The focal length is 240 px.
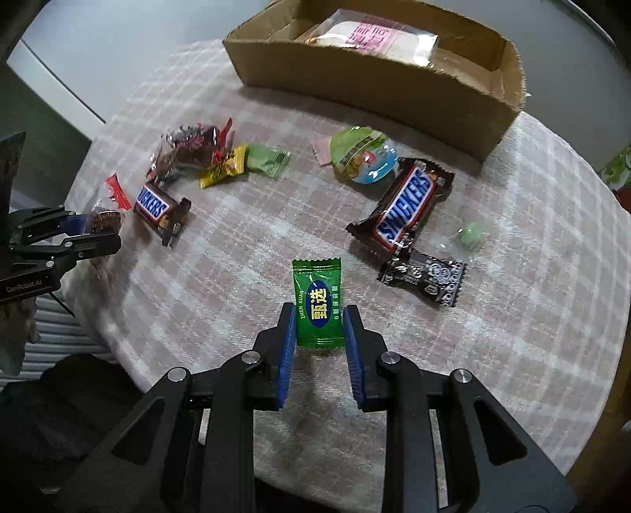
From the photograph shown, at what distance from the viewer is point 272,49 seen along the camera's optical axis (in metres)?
0.143

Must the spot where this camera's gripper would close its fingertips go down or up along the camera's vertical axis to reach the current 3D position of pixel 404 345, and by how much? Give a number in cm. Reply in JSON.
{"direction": "down", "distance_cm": 2.1}

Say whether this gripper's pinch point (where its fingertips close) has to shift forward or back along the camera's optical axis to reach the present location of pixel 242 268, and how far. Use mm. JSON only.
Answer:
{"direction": "forward", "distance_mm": 28}

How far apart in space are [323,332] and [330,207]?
0.269 ft

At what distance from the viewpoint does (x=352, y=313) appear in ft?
0.360

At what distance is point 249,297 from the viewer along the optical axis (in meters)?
0.151

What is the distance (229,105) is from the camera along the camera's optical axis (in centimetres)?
20.5

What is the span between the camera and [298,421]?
0.414ft

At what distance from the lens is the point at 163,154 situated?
16.7 centimetres

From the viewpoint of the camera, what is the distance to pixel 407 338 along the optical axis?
0.131 metres

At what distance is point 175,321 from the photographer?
0.505ft

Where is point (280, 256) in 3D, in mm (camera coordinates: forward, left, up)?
(156, 23, -5)

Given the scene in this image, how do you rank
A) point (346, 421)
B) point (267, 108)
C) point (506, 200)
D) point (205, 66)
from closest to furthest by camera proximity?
point (346, 421) → point (506, 200) → point (267, 108) → point (205, 66)

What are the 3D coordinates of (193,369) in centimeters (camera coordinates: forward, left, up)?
(14.3, 8.9, -8.6)

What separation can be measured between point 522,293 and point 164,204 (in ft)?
0.897

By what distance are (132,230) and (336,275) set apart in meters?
0.197

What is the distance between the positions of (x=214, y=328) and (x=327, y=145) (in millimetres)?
154

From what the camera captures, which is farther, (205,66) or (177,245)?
(205,66)

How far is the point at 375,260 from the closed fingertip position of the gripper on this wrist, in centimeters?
5.0

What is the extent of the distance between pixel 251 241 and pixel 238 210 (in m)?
0.027

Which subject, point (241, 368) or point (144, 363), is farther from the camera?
point (144, 363)

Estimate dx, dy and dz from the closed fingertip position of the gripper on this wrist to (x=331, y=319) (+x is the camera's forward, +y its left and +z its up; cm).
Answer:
(-0.9, -0.7, 0.1)

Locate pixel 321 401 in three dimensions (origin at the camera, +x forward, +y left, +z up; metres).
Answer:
(0.128, -0.003, -0.094)

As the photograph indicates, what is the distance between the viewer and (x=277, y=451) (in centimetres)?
12.1

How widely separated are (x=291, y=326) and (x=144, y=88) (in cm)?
44.9

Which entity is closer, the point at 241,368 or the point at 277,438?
the point at 241,368

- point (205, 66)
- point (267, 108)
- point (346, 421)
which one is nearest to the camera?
point (346, 421)
